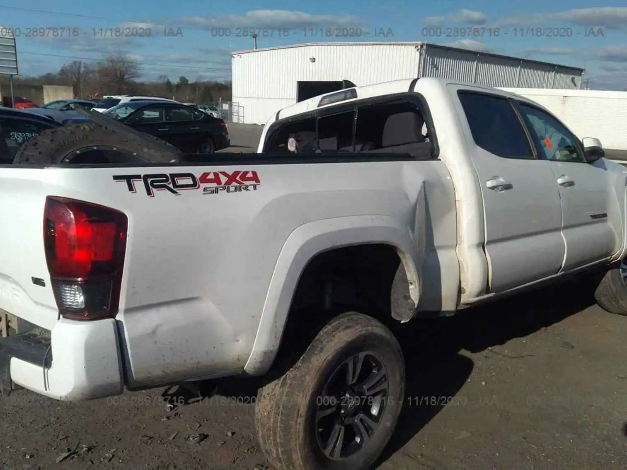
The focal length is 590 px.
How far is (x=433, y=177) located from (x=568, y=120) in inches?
1263

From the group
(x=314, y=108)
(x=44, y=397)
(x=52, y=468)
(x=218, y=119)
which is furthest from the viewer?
(x=218, y=119)

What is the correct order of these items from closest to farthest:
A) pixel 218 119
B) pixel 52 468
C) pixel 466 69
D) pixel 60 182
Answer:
pixel 60 182 → pixel 52 468 → pixel 218 119 → pixel 466 69

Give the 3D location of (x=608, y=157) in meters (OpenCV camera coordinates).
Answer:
(12.49, -3.25, 25.25)

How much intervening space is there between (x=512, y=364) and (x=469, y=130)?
185 cm

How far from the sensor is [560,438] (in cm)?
339

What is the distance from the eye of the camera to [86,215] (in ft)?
6.79

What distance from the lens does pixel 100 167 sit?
6.98ft

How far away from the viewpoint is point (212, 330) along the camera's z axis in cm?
236

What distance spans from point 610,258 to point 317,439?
338 cm

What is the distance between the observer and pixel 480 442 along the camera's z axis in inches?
131

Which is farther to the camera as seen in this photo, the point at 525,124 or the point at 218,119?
the point at 218,119

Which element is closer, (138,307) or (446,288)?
(138,307)

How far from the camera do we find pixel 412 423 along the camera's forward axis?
352cm

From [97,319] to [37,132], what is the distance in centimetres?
488

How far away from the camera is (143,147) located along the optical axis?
8.66ft

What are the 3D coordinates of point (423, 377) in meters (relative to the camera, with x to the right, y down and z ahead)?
(0.77, 1.00, 4.12)

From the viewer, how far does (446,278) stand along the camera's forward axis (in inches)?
133

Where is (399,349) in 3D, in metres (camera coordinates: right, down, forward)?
(0.45, 0.60, 3.07)

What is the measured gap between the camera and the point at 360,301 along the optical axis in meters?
3.38

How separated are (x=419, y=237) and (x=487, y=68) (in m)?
39.1

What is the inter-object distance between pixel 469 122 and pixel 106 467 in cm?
288

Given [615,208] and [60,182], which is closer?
[60,182]
